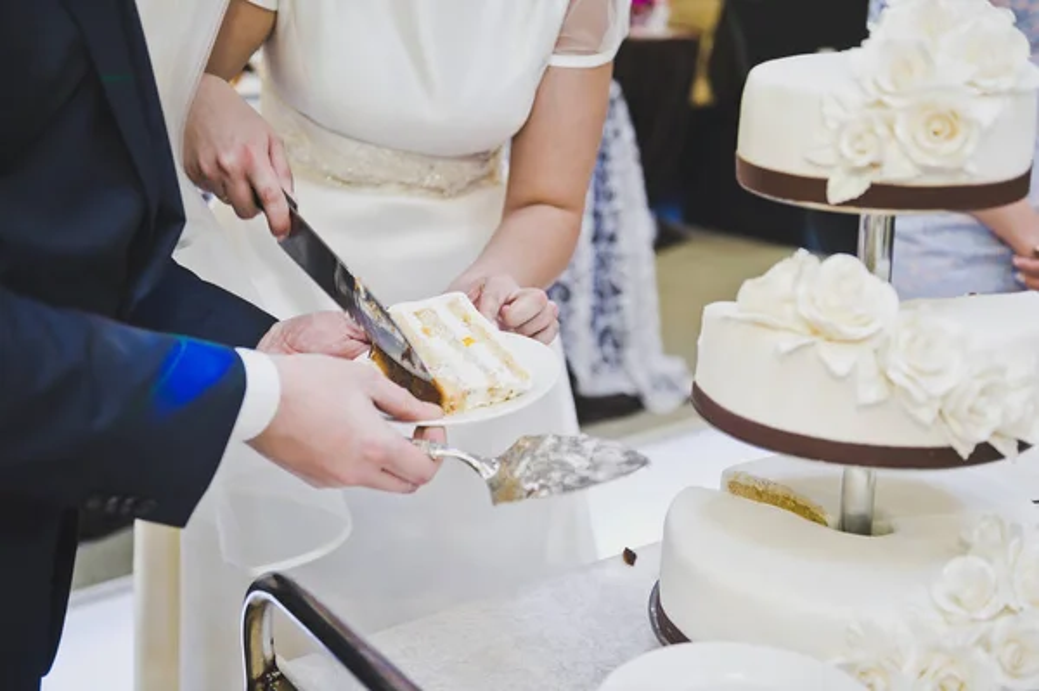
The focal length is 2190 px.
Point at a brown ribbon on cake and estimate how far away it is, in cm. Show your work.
Location: (838, 447)
Edges: (693, 406), (1026, 447)
Span in the image = √((1026 - 693)² + (447 - 406)²) = 336 px
Real span ≈ 24.0 cm
Distance = focal length · real span / span in the image = 2190 · 24.0 / 336 = 156.4 cm
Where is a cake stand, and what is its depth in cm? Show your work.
Location: (880, 265)
Edges: (842, 529), (880, 186)
Span in the image = √((880 - 842)² + (529 - 186)²) = 345 px
Real span ≈ 25.2 cm
Distance = focal length · real span / span in the image = 2190 · 25.2 / 345 = 160.0 cm
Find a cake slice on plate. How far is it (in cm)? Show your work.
Location: (456, 355)
Edges: (390, 312), (518, 395)
Span in the image = √((518 - 390)² + (395 - 312)²) = 153 px
Real span ≈ 12.4 cm
Distance = focal length · real span / span in the image = 2190 · 12.4 / 153 = 177.5 cm
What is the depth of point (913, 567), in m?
1.64
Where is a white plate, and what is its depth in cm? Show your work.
Location: (527, 361)
Edges: (409, 426), (556, 354)
Span in the image = √((556 - 409)² + (426 - 354)²) = 164 px
Real span ≈ 13.5 cm
Distance = focal length · real span / span in the image = 2190 · 13.5 / 164 = 180.3 cm
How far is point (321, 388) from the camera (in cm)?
157.5
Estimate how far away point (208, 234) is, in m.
2.05
